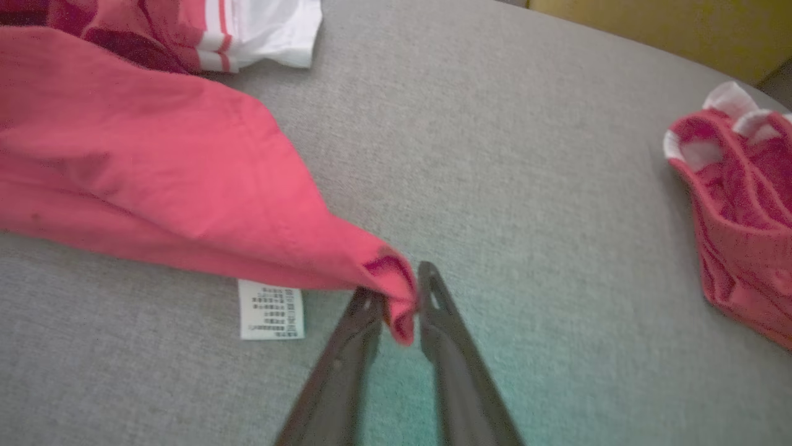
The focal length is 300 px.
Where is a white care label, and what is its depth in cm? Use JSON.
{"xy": [271, 308], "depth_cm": 12.8}
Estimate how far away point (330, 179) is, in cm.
15.2
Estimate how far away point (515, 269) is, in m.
0.145
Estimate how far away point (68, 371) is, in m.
0.114
